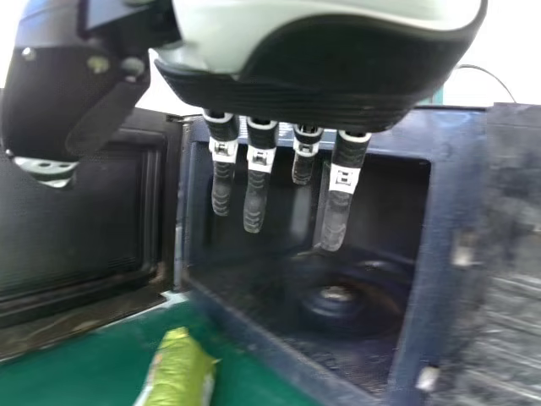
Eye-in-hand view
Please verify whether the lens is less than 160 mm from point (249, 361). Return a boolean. false
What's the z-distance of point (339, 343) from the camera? Roughly 278 mm.
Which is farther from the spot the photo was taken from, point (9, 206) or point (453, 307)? Point (9, 206) is further.
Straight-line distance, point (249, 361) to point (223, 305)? I'd say 74 mm.
